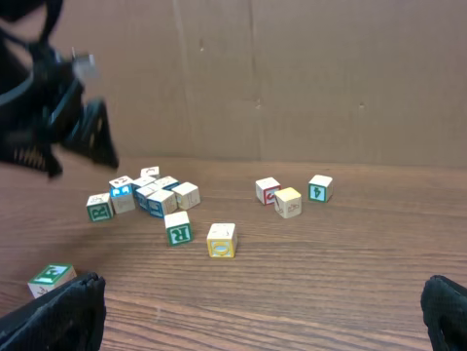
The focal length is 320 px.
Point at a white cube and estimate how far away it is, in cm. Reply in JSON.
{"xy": [187, 190], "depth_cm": 48.5}
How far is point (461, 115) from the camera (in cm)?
53.6
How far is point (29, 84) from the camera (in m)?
0.274
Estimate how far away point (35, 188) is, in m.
0.584
